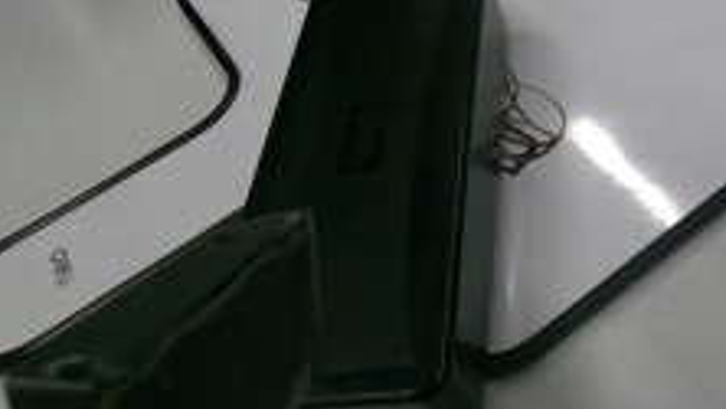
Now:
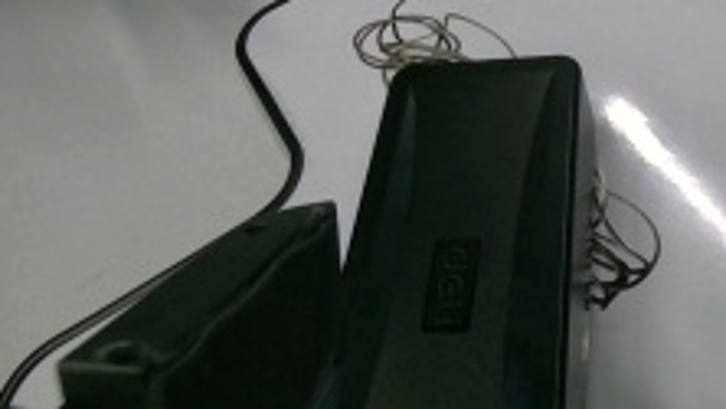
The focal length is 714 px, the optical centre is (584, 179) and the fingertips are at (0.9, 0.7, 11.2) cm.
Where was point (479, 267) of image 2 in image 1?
[390, 123]
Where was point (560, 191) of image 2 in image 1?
[465, 61]
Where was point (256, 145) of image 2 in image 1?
[196, 73]
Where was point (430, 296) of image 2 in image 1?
[346, 146]
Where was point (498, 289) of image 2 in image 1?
[406, 136]
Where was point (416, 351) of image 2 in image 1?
[332, 188]
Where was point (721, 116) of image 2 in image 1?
[622, 17]
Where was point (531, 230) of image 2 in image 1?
[437, 89]
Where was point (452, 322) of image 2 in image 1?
[365, 165]
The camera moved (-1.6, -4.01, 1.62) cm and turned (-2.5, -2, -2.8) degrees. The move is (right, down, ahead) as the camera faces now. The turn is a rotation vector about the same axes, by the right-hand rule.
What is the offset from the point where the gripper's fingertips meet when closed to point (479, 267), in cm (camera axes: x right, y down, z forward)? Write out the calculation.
Same point in image 1: (390, 123)
Lens distortion: small
Corrected for the turn = (390, 123) rotated by (2.5, 2, 2.8) degrees = (419, 83)
Disparity in y = 83 − 267 = -184 px
Pixels from centre = 83 − 179 = -96 px
Depth = (focal length × move down − pixels from centre × move ahead) / disparity = (714 × (-4.01) − (-96) × 1.62) / (-184) = (-2863.14 − (-155.52)) / (-184) = -2707.62 / (-184) = 14.7 cm
Right of the camera = (x − centre x) × depth / focal length = (479 − 584) × 14.7 / 714 = -2.2 cm
Down from the camera = (y − centre y) × depth / focal length = (267 − 179) × 14.7 / 714 = 1.8 cm
Offset = (right, down, depth) − fingertips = (-2.2, 1.8, 14.7) − (0.9, 0.7, 11.2) = (-3.1, 1.1, 3.5) cm
Between the fingers? no
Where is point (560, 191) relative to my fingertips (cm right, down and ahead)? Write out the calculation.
Same point in image 1: (465, 61)
Lens distortion: small
Corrected for the turn = (465, 61) rotated by (2.5, 2, 2.8) degrees = (496, 24)
Disparity in y = 24 − 191 = -167 px
Pixels from centre = 24 − 179 = -155 px
Depth = (focal length × move down − pixels from centre × move ahead) / disparity = (714 × (-4.01) − (-155) × 1.62) / (-167) = (-2863.14 − (-251.1)) / (-167) = -2612.04 / (-167) = 15.6 cm
Right of the camera = (x − centre x) × depth / focal length = (560 − 584) × 15.6 / 714 = -0.5 cm
Down from the camera = (y − centre y) × depth / focal length = (191 − 179) × 15.6 / 714 = 0.3 cm
Offset = (right, down, depth) − fingertips = (-0.5, 0.3, 15.6) − (0.9, 0.7, 11.2) = (-1.4, -0.4, 4.4) cm
Between the fingers? no
